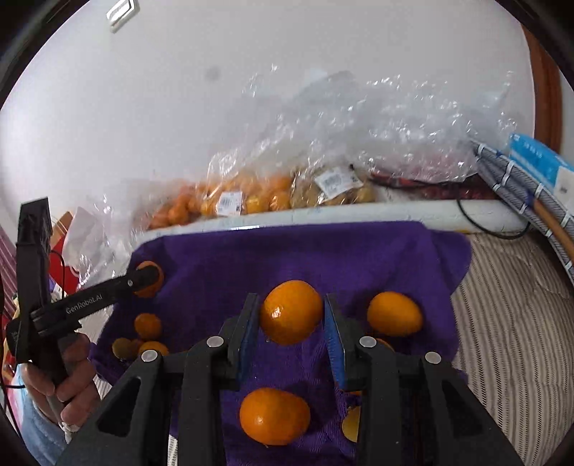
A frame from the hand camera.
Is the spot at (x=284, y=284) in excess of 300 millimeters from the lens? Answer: no
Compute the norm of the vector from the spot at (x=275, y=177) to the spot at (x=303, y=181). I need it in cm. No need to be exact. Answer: 5
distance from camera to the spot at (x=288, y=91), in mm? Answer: 282
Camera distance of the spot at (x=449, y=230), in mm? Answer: 178
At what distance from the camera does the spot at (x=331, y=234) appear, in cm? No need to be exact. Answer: 20
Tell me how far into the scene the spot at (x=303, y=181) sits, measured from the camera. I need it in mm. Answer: 281
